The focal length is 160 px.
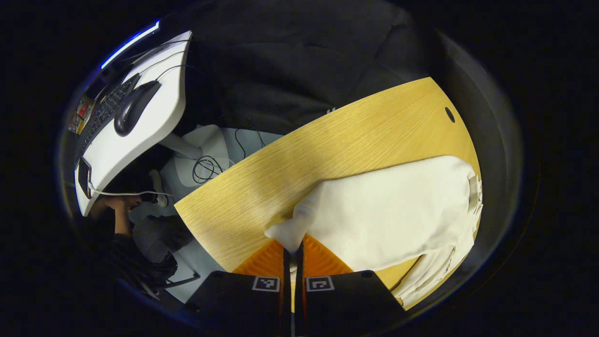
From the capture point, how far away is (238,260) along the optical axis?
0.13 metres

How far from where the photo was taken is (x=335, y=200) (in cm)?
15.8

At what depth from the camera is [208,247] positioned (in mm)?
130

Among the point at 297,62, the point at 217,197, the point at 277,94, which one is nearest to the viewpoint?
the point at 217,197

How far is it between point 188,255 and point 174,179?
0.80 m

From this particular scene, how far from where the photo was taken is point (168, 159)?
39.57 inches

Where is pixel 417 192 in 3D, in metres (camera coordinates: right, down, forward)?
(0.172, 0.037, 0.174)

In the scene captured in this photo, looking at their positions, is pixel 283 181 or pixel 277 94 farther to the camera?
pixel 277 94

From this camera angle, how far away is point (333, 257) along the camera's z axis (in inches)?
3.69

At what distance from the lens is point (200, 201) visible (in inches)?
5.28

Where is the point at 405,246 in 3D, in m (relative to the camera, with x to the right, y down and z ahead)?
(0.158, 0.129, 0.159)

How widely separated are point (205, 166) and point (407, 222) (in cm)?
129.7

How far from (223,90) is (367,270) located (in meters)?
0.86

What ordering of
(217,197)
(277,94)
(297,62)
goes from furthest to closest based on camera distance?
(277,94)
(297,62)
(217,197)

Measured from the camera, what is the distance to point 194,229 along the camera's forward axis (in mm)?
129

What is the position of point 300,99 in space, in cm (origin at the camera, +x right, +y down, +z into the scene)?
(0.8, -40.9, 73.3)

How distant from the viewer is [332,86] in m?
0.61

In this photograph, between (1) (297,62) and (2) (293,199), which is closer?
(2) (293,199)

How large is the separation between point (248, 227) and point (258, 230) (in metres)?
0.01

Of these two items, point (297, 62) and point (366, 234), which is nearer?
point (366, 234)

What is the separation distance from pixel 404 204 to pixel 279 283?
18.9 centimetres

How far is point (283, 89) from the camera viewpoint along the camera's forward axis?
64.7cm

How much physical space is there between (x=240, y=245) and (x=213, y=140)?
1.20m
